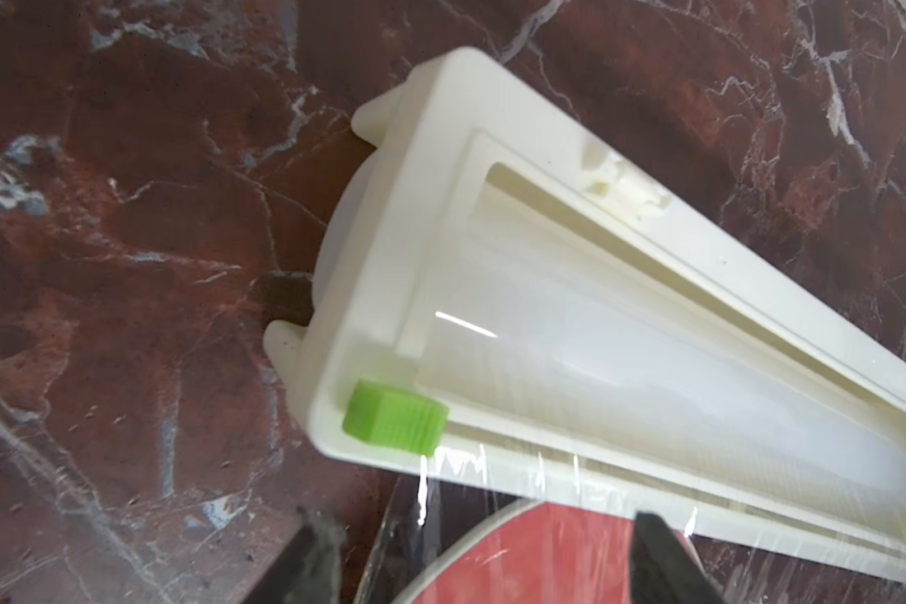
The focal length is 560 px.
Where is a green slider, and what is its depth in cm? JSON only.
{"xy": [390, 417], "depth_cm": 11.5}
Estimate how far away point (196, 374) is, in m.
0.172
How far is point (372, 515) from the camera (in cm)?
20.5
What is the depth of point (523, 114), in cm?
13.7
